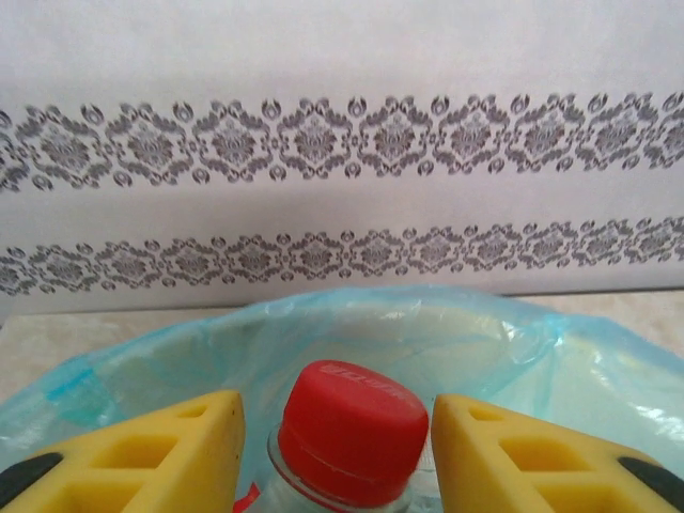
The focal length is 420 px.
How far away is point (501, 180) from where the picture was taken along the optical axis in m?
0.358

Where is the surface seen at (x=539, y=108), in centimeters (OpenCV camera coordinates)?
(15.0, -11.1, 30.6)

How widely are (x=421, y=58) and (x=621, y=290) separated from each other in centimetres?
39.7

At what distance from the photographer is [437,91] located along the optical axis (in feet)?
0.950

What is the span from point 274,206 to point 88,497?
1.018 feet

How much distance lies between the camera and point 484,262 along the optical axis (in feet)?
1.453

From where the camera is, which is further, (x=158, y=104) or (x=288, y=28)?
(x=158, y=104)

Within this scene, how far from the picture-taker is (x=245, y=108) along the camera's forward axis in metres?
0.287

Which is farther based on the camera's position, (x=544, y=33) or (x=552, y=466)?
(x=544, y=33)

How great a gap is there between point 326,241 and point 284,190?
0.236ft

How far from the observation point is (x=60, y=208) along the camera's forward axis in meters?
0.340

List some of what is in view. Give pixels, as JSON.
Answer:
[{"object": "bin", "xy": [513, 342]}, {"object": "red-capped bottle", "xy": [353, 422]}]

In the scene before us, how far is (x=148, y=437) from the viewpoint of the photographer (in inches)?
2.81

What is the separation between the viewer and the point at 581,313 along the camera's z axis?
461 millimetres

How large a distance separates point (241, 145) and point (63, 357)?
11.45 inches

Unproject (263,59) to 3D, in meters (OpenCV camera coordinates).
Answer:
(-0.045, -0.126, 0.262)

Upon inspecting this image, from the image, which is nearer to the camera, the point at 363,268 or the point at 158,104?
the point at 158,104

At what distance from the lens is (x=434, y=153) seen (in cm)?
33.1
